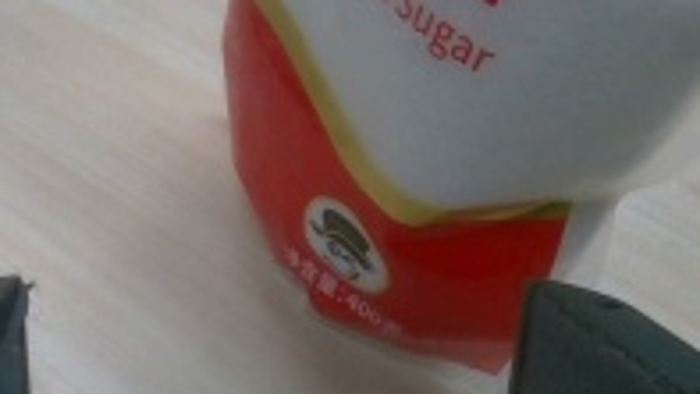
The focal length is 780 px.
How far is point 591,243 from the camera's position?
138 millimetres

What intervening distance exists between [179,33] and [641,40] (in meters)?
0.184

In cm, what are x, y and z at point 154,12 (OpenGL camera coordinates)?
(-6.8, 6.4, -26.6)

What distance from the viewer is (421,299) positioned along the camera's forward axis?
0.500ft

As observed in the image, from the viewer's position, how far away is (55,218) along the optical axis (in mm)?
193

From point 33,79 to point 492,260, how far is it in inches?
6.28

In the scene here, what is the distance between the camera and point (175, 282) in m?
0.186

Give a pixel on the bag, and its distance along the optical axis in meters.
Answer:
(477, 62), 0.113 meters

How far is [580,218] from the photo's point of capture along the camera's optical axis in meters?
0.134

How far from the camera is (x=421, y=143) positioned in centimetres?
12.6

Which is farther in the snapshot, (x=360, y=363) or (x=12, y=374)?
(x=360, y=363)

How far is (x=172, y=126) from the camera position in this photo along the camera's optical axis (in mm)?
226

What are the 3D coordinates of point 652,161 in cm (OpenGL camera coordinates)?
(4.2, 0.5, -12.2)

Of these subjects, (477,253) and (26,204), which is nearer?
(477,253)

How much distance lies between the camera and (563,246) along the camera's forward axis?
0.452 feet

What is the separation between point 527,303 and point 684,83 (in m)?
0.034

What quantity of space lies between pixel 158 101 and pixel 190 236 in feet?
0.182

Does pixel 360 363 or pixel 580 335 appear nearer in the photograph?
pixel 580 335
